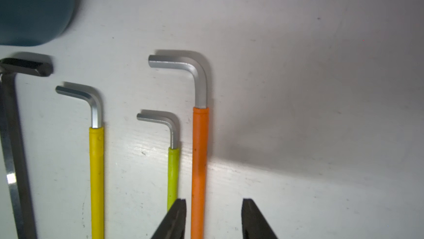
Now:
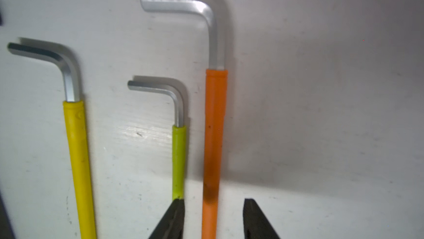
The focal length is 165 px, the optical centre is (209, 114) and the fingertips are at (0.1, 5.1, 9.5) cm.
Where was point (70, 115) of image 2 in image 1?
[93, 138]
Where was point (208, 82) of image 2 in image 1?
[194, 117]
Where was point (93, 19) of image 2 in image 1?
[115, 70]
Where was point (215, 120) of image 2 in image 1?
[200, 144]
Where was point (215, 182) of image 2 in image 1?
[201, 194]
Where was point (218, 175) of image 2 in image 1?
[204, 189]
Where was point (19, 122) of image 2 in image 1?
[55, 141]
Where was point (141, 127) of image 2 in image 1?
[145, 147]
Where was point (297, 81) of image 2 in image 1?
[261, 116]
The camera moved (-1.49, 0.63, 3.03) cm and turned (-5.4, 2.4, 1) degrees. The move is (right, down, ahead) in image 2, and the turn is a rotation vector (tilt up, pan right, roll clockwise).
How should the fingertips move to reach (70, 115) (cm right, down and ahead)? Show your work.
Same point in image 1: (93, 138)
Lens distortion: small
With the camera's turn undone = (93, 138) rotated by (5.4, -2.4, -1) degrees = (84, 125)
Parallax in x = 84 − 70 = 14 px
Pixels from centre = 84 − 209 = -125 px
Depth = (focal length × move right − pixels from centre × move ahead) ÷ parallax = (165 × (-1.49) − (-125) × 3.03) ÷ 14 = (-245.85 − (-378.75)) ÷ 14 = 132.9 ÷ 14 = 9.5 cm
Right of the camera = (x − centre x) × depth ÷ focal length = (70 − 209) × 9.5 ÷ 165 = -8.0 cm
Down from the camera = (y − centre y) × depth ÷ focal length = (115 − 114) × 9.5 ÷ 165 = 0.1 cm
Offset = (right, down, depth) − fingertips = (-8.0, 0.1, 9.5) − (0.1, 5.1, 9.5) = (-8.1, -5.0, 0.0) cm
Between the fingers? no
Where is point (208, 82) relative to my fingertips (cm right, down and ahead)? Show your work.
Same point in image 1: (194, 117)
Lens distortion: small
With the camera's turn undone = (194, 117) rotated by (5.4, -2.4, -1) degrees = (187, 102)
Parallax in x = 187 − 208 = -21 px
Pixels from centre = 187 − 209 = -22 px
Depth = (focal length × move right − pixels from centre × move ahead) ÷ parallax = (165 × (-1.49) − (-22) × 3.03) ÷ (-21) = (-245.85 − (-66.66)) ÷ (-21) = -179.19 ÷ (-21) = 8.5 cm
Right of the camera ≈ 0.0 cm
Down from the camera ≈ -1.5 cm
Offset = (right, down, depth) − fingertips = (0.0, -1.5, 8.5) − (0.1, 5.1, 9.5) = (-0.1, -6.6, -1.0) cm
Between the fingers? no
